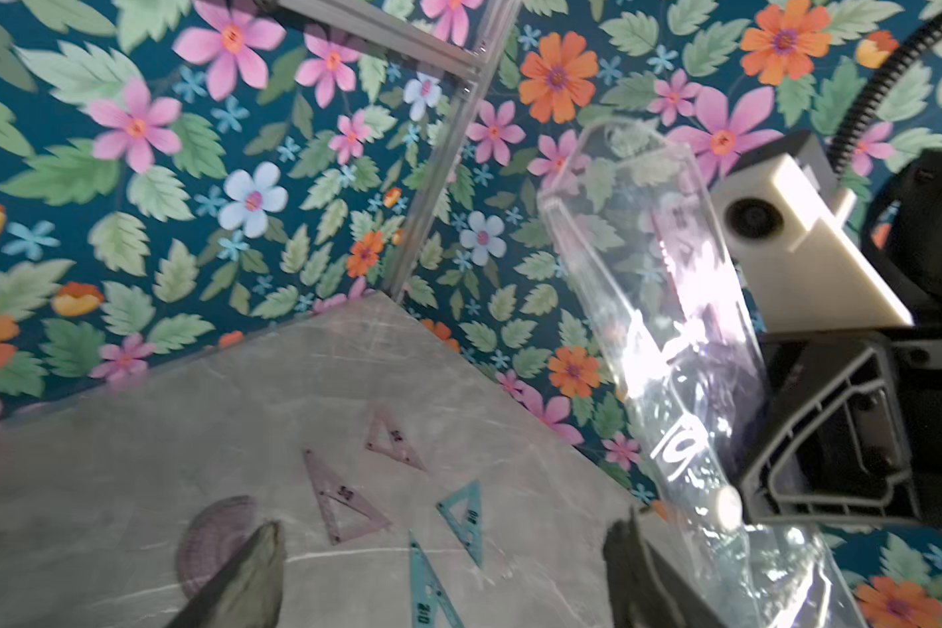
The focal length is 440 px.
If an object sitting exactly at the photo's centre swapped places with the purple protractor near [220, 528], which way would that object move, right or left?
Answer:
Left
Would the purple protractor survive a crop that discards everything to the right of the gripper?
Answer:
Yes
